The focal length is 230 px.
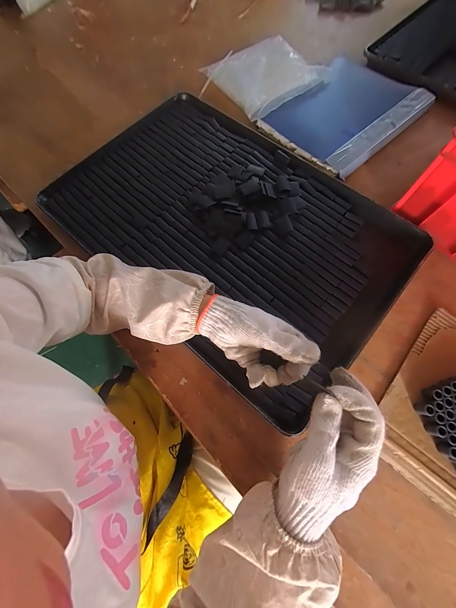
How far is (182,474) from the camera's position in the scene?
0.363 metres

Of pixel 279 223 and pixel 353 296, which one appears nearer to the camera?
pixel 353 296

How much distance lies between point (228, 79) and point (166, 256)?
0.466 m

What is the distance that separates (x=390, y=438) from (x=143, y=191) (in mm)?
557

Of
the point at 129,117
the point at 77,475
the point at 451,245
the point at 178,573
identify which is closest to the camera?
the point at 77,475

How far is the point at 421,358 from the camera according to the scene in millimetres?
341

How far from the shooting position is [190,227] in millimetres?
410

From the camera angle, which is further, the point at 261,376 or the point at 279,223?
the point at 279,223

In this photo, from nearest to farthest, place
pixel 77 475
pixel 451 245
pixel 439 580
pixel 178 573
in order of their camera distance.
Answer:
pixel 77 475 < pixel 439 580 < pixel 178 573 < pixel 451 245

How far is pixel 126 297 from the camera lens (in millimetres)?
288

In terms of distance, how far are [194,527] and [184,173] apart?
0.595m

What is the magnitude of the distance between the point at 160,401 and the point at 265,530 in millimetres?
268

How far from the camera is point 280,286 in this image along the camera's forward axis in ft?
1.222

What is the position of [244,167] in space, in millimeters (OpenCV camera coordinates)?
(31, -259, 440)

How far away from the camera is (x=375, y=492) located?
11.60 inches

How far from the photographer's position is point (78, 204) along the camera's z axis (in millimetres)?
426

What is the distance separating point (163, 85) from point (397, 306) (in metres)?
0.690

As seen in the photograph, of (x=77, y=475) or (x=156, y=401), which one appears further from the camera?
(x=156, y=401)

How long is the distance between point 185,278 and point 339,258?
0.839 ft

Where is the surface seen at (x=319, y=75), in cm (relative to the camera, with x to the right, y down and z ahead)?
(20.1, -50.3, 51.1)

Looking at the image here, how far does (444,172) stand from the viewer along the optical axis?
0.331 meters

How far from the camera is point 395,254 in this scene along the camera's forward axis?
0.376m

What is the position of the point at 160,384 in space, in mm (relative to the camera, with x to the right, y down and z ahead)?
(-104, 125, 358)
